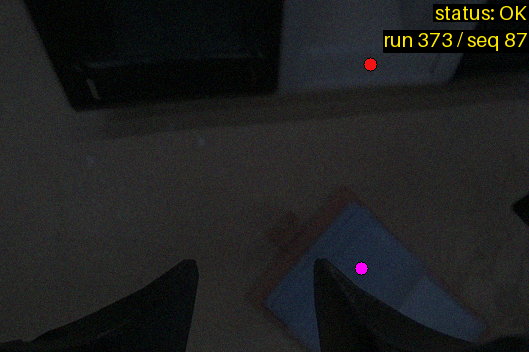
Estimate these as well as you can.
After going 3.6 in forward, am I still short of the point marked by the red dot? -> Yep
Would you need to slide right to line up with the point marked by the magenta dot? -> Yep
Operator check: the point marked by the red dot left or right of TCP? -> Right
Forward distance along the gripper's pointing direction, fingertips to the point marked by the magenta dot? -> 2.1 in
